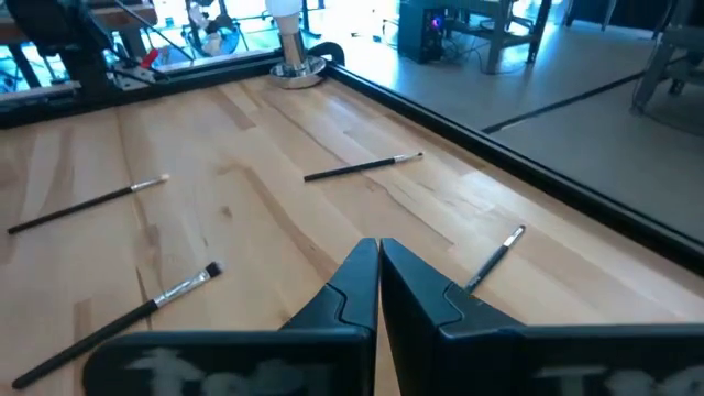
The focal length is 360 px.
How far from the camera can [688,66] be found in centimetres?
230.0

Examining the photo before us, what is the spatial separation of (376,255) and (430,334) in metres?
0.03

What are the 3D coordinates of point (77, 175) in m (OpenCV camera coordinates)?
(-0.310, -0.022, 0.403)

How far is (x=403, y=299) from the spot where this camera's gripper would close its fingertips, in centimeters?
3.1

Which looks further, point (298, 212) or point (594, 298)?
point (298, 212)

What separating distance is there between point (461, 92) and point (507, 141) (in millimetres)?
782

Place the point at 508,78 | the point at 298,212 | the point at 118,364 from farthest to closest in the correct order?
the point at 508,78
the point at 298,212
the point at 118,364

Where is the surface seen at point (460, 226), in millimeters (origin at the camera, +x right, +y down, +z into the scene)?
(98, 28, 318)

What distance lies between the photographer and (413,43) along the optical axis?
3400 mm

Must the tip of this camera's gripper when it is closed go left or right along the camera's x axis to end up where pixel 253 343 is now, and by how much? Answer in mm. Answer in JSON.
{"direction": "left", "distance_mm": 20}

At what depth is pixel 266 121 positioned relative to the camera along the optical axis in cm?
50.3

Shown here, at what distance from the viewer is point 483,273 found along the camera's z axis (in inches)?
10.68

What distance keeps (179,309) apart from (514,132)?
2330 millimetres

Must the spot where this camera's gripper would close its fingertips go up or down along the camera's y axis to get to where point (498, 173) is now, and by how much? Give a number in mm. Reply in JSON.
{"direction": "up", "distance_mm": 42}

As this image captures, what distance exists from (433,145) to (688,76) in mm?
2866

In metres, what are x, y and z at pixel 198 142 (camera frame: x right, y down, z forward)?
(-0.195, -0.067, 0.460)

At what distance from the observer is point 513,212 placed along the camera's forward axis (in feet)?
1.08

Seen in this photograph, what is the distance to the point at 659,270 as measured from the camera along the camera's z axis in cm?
27.1

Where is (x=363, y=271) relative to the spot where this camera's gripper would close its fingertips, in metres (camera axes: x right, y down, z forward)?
(-0.007, -0.001, -0.028)

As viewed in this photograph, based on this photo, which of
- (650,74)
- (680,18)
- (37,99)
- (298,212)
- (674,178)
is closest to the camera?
(298,212)

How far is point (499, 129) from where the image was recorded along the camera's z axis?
2.26 m

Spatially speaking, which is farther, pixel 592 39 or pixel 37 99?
pixel 592 39

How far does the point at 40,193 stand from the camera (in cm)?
37.7

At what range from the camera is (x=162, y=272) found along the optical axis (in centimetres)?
28.4

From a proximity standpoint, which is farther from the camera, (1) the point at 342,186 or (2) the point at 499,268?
(1) the point at 342,186

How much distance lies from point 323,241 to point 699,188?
2.21 metres

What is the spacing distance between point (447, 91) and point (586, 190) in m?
2.65
